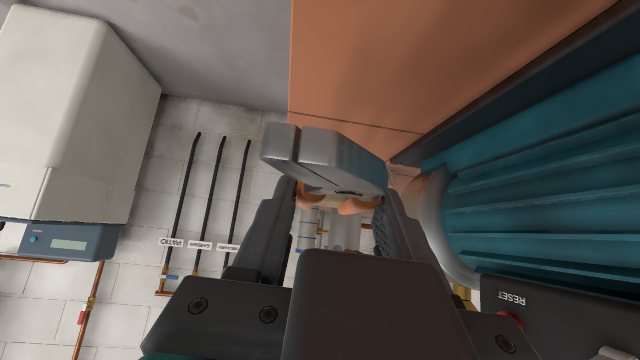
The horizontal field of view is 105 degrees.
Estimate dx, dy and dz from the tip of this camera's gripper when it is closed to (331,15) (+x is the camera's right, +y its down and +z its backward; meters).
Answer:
(-0.002, -0.126, -0.013)

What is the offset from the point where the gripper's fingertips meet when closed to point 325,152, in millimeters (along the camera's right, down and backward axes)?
(-9, -19, 99)

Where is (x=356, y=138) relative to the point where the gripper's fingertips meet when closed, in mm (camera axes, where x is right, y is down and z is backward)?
(45, -75, -215)

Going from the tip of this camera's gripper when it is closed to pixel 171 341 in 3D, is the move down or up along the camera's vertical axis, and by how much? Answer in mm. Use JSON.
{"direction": "down", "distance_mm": 23}

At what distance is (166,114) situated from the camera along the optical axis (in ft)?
4.97

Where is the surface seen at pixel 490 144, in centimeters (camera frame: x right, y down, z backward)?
(18.0, -3.7, -26.2)

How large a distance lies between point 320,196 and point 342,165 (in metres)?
0.07

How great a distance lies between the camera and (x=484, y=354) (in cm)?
6.1

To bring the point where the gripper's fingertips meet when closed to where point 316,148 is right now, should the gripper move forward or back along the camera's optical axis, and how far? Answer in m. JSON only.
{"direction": "back", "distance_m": 0.098}

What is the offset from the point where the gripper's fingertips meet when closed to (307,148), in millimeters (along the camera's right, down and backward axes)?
(-13, -20, 99)

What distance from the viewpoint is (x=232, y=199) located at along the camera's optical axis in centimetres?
147.1

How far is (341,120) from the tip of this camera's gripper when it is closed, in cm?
19.1

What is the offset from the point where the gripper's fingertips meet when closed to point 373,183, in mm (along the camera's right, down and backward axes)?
(6, -12, 82)

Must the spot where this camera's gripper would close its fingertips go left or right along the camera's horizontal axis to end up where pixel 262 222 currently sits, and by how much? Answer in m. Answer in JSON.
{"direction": "left", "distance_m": 0.035}

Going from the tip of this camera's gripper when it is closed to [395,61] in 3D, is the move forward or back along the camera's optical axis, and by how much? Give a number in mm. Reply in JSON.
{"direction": "forward", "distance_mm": 49}

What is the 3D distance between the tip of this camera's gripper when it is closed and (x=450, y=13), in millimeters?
140

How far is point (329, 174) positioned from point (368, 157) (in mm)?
13

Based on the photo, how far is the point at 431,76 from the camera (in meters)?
0.22

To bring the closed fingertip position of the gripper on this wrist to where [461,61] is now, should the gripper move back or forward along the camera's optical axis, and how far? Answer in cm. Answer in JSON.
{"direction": "forward", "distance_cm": 4.1}
